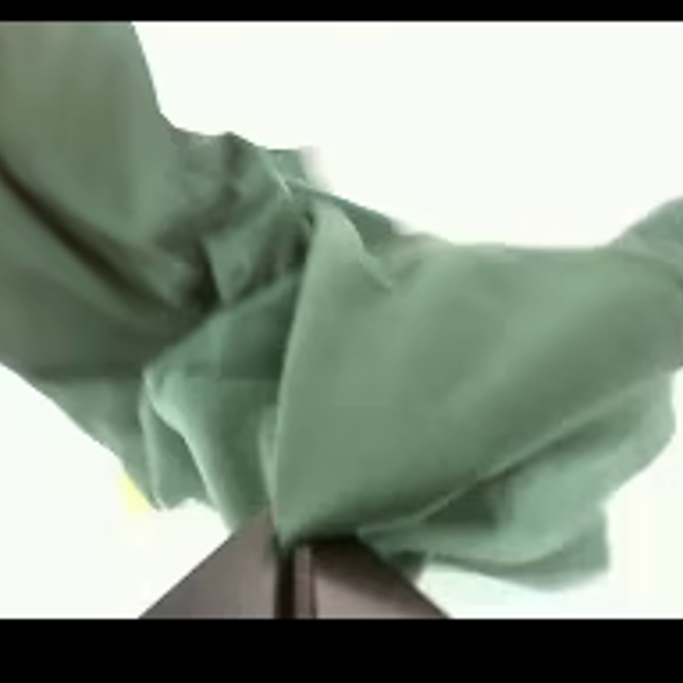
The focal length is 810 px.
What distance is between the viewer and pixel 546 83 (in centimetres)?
45.1

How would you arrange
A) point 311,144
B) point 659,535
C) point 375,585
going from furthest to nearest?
point 311,144, point 659,535, point 375,585

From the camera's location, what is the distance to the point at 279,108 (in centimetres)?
53.7

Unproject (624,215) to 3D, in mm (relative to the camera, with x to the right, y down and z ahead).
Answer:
(141, -63, 422)

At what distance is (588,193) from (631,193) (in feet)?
0.068

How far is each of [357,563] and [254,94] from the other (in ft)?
1.483

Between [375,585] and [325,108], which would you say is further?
[325,108]

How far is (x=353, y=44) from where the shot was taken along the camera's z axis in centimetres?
51.5

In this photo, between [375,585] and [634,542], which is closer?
[375,585]

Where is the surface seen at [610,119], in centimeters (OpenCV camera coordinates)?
(13.6, -11.3, 43.2)

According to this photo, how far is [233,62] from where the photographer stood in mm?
562

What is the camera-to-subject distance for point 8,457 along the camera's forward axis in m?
0.627

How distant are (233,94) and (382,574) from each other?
468mm

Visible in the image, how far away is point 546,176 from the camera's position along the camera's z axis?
444 mm

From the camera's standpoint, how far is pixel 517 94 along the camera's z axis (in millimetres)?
458

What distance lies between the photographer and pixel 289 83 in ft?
1.759

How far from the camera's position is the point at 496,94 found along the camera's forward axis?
0.465m

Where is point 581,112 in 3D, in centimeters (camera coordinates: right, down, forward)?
(12.4, -11.9, 43.9)

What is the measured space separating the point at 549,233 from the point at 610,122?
0.203ft

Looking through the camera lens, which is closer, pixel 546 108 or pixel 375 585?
pixel 375 585

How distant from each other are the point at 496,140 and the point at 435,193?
43mm

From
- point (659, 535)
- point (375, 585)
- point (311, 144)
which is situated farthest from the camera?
point (311, 144)

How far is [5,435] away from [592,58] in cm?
49.5
